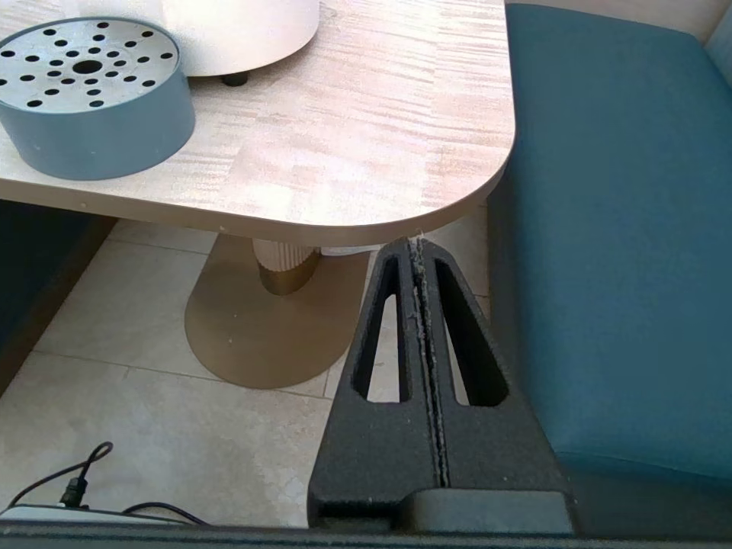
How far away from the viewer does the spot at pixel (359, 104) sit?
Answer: about 37.7 cm
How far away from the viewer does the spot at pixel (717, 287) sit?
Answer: about 63.5 cm
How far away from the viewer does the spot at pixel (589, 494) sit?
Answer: about 59.4 cm
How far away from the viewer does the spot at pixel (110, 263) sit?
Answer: about 112.7 cm
